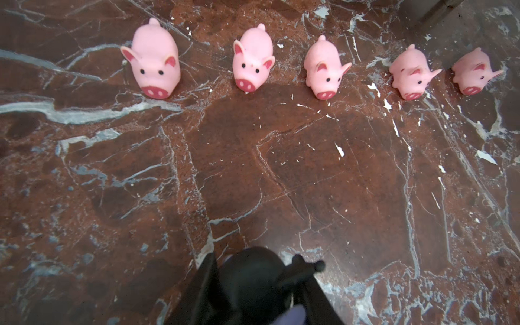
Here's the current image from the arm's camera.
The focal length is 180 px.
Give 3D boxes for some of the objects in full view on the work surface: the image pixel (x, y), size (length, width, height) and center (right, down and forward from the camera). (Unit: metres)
pink pig toy: [153, 57]; [0.045, 0.033, 0.027]; [-0.076, -0.068, 0.134] m
pink pig toy: [253, 60]; [0.048, 0.030, 0.029]; [-0.007, -0.080, 0.152] m

